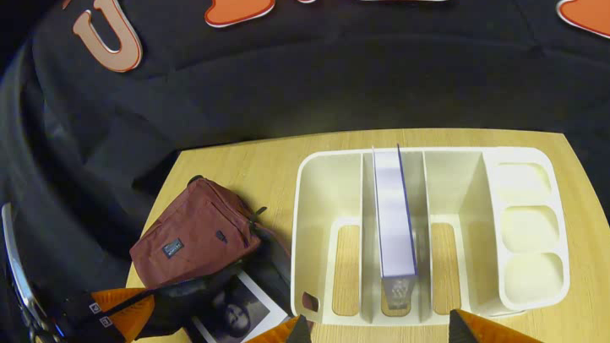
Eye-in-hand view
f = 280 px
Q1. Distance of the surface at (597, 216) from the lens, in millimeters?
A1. 312 mm, roughly.

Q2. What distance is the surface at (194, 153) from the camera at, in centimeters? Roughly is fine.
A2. It's roughly 80 cm from the lens.

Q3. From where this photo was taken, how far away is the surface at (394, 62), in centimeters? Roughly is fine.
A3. 41 cm from the camera.

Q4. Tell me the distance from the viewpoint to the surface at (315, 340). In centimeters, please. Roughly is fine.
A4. About 36 cm.

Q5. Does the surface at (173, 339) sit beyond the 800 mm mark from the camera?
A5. no

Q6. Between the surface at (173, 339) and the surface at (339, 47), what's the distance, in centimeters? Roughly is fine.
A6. That's roughly 69 cm.

